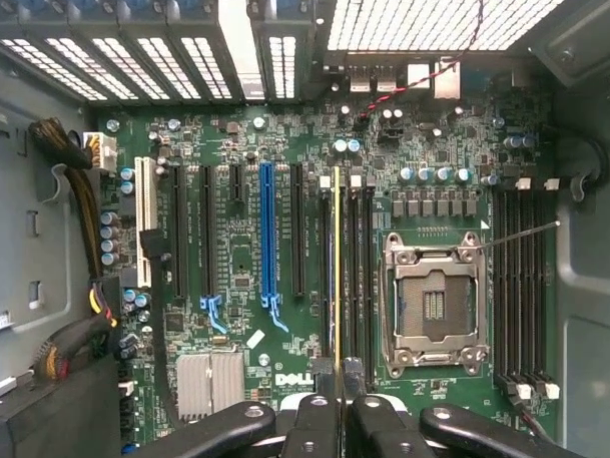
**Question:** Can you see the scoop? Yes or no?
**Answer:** no

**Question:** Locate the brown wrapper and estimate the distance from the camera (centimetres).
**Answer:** This photo doesn't show any brown wrapper.

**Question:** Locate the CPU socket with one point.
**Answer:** (433, 307)

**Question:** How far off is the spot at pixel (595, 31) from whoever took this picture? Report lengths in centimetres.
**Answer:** roughly 19.3 cm

